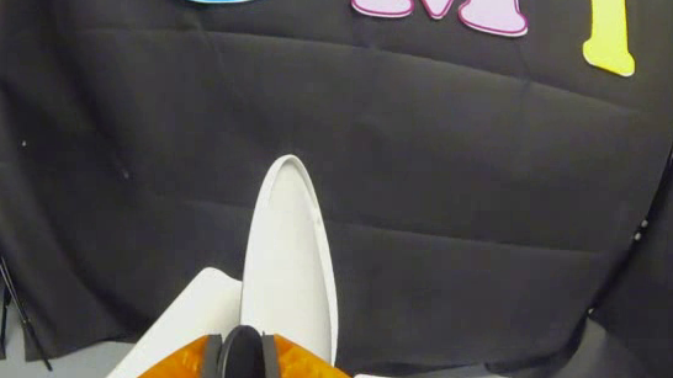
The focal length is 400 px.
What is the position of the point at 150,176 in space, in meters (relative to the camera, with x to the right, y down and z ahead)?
(-0.378, -0.028, 0.766)

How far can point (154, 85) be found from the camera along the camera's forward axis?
71.4 centimetres

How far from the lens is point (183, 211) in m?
0.790

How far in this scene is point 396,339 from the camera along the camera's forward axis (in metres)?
0.901

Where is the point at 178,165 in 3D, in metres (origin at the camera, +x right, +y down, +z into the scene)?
(-0.315, -0.054, 0.762)

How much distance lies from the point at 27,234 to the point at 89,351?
0.393 metres

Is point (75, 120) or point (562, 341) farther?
point (562, 341)

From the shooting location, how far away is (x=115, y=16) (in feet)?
2.186

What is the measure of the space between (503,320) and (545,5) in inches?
32.21

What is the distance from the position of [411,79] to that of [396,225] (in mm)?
328

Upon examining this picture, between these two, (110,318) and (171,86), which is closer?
(171,86)

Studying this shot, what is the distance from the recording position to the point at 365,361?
36.37 inches

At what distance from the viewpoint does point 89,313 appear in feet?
2.816

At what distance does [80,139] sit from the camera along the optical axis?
2.418 feet

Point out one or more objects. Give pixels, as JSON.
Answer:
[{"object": "small dark round knob", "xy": [240, 361]}, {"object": "toilet lid", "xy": [289, 260]}]

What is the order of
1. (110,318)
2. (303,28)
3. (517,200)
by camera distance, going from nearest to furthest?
(303,28) → (517,200) → (110,318)

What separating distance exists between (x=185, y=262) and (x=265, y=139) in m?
0.360

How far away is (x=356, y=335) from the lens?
894 millimetres
